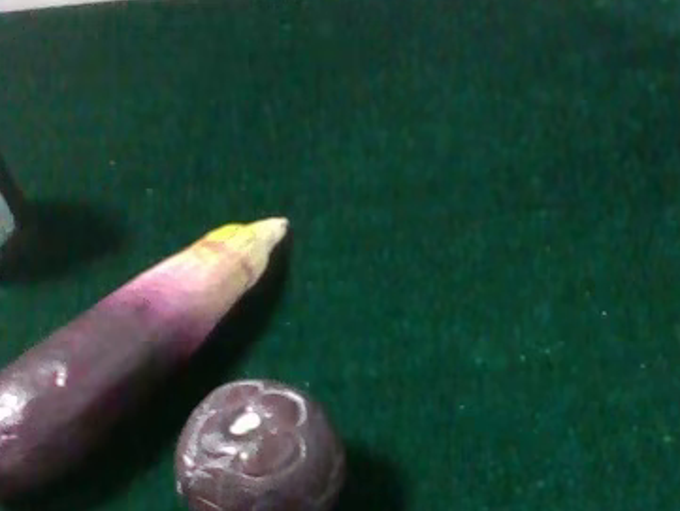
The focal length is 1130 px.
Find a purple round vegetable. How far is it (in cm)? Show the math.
Position in the image: (260, 466)
Edge pixels: (185, 427), (335, 502)
Size in the image = sqrt((335 - 185)^2 + (502 - 427)^2) = 168 px
True size ≈ 5.8 cm
Distance = focal length * true size / size in the image = 1130 * 5.8 / 168 = 39.0 cm
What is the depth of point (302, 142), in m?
0.563
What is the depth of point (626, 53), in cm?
58.8
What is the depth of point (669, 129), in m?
0.548
